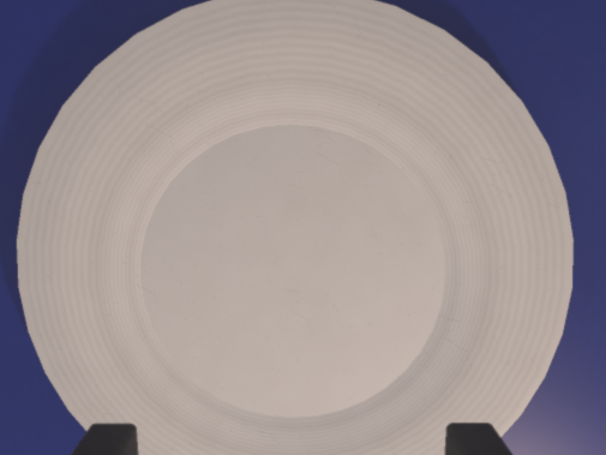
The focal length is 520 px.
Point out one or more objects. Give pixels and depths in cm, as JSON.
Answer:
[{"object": "plate", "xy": [294, 252], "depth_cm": 24.0}]

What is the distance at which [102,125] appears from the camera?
0.723 ft

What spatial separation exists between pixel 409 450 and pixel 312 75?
0.590 ft

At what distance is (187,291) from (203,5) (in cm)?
12.4

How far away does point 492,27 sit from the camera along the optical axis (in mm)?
224

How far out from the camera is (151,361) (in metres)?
0.248

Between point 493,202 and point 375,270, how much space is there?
59 mm

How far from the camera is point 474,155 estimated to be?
0.223 metres

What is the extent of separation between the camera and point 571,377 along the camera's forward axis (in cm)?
25.5

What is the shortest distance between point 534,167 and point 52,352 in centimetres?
22.9

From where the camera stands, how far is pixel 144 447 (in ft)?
0.818

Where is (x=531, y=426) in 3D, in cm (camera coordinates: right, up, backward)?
(11.3, -9.9, -26.0)

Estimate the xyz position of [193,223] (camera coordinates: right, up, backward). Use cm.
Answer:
(-5.0, 0.2, -23.7)

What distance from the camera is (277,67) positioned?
21.8 centimetres

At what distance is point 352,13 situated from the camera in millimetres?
210
